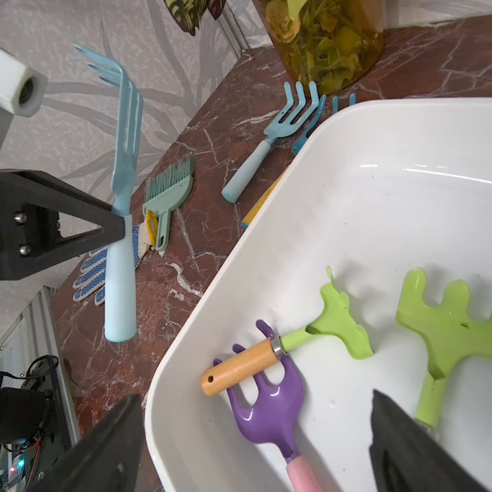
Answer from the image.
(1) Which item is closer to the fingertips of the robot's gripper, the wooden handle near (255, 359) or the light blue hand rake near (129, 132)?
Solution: wooden handle
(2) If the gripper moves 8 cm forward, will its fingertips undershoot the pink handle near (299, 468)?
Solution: no
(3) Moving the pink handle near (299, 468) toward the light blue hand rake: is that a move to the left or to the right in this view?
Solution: left
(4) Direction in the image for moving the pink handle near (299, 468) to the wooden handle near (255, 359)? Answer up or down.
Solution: up
